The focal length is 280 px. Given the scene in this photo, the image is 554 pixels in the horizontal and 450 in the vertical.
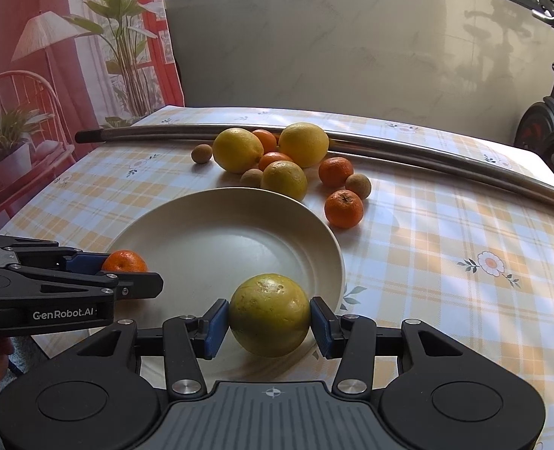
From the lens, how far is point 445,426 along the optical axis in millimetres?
38

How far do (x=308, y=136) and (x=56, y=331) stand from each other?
0.985 ft

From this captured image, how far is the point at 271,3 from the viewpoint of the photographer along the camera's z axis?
1145 millimetres

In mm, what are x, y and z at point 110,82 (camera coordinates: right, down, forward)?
(-569, -503, 759)

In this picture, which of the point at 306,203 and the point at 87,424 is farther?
the point at 306,203

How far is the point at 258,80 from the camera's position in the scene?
147.2cm

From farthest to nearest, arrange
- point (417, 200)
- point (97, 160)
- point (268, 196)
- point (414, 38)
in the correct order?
1. point (414, 38)
2. point (97, 160)
3. point (417, 200)
4. point (268, 196)

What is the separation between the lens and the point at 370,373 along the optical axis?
0.061 metres

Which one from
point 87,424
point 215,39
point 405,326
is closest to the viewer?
point 87,424

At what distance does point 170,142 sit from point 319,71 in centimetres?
117.0

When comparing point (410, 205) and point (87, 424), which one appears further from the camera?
point (410, 205)

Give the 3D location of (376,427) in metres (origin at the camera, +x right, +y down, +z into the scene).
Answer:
(0.020, 0.039, 0.042)

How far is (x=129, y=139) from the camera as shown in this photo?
0.490 m

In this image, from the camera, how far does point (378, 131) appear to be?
43.2 cm

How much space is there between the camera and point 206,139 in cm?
42.8

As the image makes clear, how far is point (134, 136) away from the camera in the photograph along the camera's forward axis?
0.481 metres

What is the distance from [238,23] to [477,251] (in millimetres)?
1615

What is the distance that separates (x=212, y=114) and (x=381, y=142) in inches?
14.56

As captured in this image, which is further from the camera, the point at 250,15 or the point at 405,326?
the point at 250,15

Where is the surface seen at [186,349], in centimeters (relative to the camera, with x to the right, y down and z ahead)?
(-2.6, 3.6, 7.3)

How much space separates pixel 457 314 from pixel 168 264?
0.243 m

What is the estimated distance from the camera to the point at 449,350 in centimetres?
6.6

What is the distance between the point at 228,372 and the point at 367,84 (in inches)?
57.84
